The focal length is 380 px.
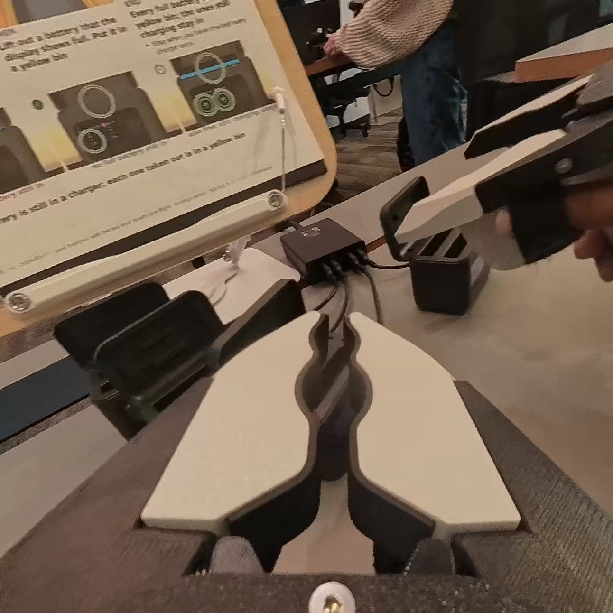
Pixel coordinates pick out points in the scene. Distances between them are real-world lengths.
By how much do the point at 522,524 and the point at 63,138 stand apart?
34.8cm

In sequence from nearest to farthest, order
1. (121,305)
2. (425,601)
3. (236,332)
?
(425,601)
(236,332)
(121,305)

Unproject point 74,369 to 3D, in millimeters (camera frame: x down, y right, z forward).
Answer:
(67, -229, 399)

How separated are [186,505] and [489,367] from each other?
0.761 ft

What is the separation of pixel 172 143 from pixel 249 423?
0.947 feet

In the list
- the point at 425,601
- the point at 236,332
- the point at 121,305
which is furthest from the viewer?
the point at 121,305

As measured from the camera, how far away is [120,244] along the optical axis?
11.77 inches

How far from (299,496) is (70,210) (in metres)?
0.296

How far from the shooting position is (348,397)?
0.202 meters

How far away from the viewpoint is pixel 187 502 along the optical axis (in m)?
0.064

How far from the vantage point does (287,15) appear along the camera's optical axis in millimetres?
1924

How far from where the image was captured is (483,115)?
1.186m

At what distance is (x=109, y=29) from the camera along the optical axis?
307 mm

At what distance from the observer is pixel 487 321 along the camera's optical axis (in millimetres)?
285

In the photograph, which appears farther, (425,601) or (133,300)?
(133,300)

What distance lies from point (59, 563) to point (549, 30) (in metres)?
1.719

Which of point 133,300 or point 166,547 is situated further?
point 133,300

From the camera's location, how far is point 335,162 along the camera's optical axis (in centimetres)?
35.2

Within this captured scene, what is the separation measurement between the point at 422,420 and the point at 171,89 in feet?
1.068

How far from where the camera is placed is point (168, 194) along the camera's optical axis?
310mm

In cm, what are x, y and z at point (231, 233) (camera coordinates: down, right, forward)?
(-5.6, -5.8, 32.2)

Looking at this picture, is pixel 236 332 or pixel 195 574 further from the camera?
pixel 236 332

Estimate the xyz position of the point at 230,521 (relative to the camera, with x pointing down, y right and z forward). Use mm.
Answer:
(36, -12, 61)
